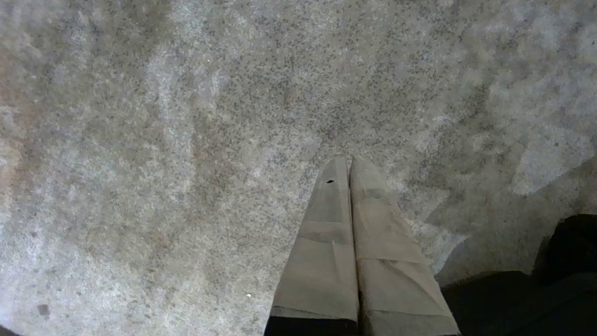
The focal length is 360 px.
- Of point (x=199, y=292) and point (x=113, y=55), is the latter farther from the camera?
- Nope
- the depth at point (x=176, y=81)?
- Approximately 17.8 in
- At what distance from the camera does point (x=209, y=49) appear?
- Approximately 17.3 in
